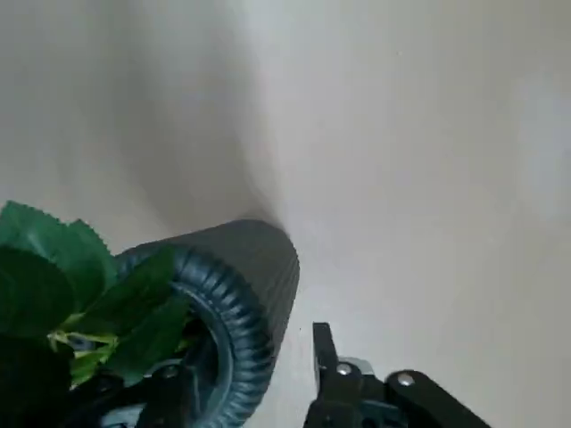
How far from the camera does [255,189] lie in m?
0.341

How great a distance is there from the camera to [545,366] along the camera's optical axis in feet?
1.234

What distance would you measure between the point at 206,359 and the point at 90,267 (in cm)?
5.2

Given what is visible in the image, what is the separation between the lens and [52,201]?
0.324 metres

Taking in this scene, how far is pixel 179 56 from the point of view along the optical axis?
1.084 feet

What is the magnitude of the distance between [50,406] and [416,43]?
1.296 ft

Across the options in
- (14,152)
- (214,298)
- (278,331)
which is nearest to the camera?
(214,298)

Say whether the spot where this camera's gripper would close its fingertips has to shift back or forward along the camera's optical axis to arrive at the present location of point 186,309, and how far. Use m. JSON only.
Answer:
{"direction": "back", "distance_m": 0.020}

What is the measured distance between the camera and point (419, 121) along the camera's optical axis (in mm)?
353

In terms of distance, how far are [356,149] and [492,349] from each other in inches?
10.26

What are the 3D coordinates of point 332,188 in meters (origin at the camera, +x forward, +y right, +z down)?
(0.348, 0.046, -0.027)

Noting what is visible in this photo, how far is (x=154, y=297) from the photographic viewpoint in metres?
0.128

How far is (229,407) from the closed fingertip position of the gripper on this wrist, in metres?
0.032

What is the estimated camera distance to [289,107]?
13.42 inches

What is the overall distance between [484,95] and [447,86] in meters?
0.041

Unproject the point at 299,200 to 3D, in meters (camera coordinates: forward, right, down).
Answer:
(0.345, 0.013, -0.015)

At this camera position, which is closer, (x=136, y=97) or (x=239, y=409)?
(x=239, y=409)

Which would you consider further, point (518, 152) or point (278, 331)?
point (518, 152)

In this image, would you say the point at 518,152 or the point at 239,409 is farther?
the point at 518,152

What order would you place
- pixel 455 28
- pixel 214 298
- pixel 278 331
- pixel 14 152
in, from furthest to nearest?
1. pixel 455 28
2. pixel 14 152
3. pixel 278 331
4. pixel 214 298

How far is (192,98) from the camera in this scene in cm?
33.3

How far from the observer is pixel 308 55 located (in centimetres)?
34.1

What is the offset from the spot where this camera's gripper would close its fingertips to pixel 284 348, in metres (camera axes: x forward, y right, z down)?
(0.194, 0.006, 0.080)

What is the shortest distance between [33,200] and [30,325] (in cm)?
28.5

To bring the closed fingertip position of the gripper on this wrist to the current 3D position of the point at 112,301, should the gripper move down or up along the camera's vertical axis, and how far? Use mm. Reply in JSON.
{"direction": "up", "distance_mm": 25}

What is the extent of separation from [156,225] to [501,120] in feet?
1.213

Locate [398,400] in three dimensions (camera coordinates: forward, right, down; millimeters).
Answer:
(97, 32, 52)
